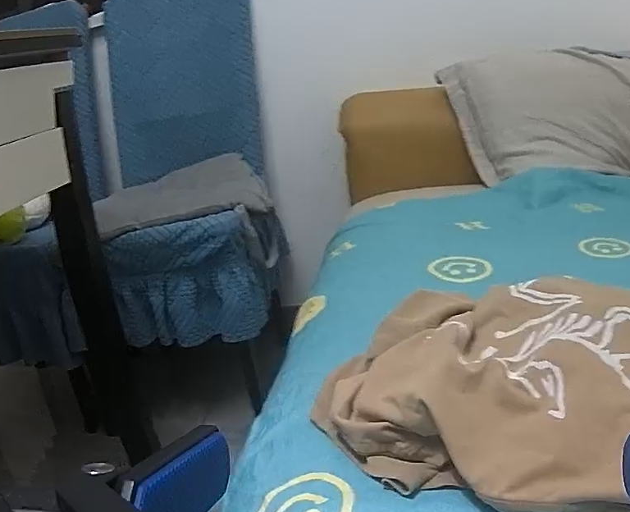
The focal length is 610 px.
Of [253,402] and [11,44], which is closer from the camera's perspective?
[11,44]

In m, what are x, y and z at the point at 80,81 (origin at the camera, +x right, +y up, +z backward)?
(-0.576, 0.416, -1.364)

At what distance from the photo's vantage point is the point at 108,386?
2.877 ft

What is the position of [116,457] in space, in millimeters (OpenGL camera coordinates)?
(-414, -394, -1147)

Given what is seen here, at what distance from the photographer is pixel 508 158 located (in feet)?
3.510

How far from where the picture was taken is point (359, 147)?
1.223m

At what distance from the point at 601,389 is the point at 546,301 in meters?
0.110

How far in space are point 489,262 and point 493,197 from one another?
11.46 inches

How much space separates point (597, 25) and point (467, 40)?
0.983 ft

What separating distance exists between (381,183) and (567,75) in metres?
0.426

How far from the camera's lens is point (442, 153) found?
1.170m

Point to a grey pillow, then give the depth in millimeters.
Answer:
(603, 107), 1046 millimeters

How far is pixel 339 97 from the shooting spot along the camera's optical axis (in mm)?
1348

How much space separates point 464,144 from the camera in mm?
1157

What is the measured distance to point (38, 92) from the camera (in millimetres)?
672

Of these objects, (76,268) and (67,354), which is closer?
(76,268)

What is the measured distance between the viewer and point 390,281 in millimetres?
732

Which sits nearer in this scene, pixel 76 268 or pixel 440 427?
pixel 440 427

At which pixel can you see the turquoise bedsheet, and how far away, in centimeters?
[586, 239], 76.6 centimeters
